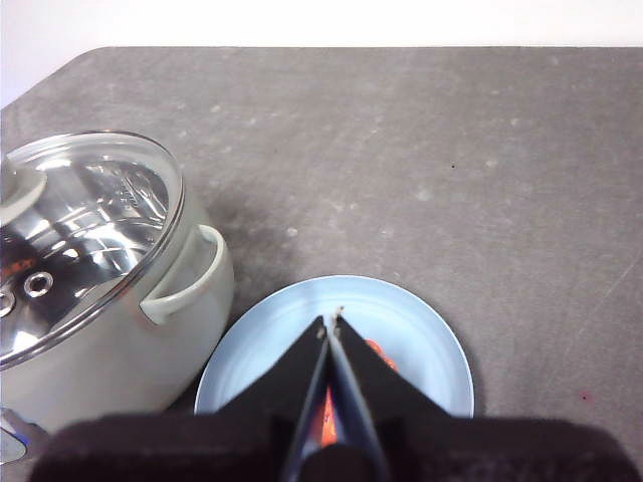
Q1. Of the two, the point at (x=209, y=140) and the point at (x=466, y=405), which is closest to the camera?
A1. The point at (x=466, y=405)

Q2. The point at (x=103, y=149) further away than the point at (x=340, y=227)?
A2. No

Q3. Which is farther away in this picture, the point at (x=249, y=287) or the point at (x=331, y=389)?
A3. The point at (x=249, y=287)

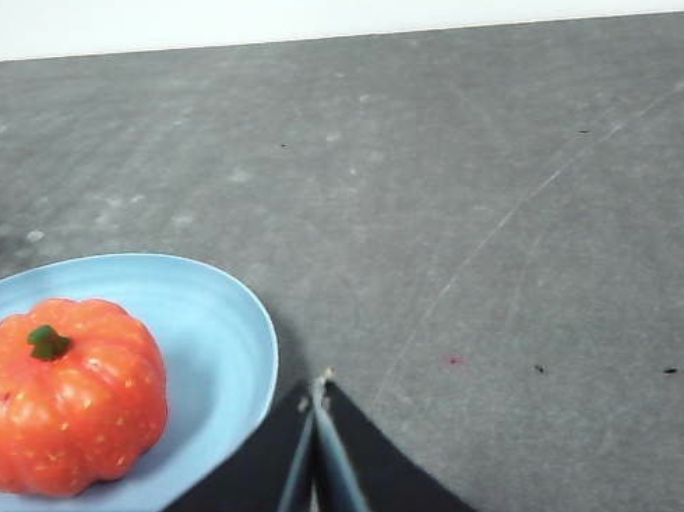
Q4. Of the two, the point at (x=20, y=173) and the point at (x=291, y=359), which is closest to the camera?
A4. The point at (x=291, y=359)

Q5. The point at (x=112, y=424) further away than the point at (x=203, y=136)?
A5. No

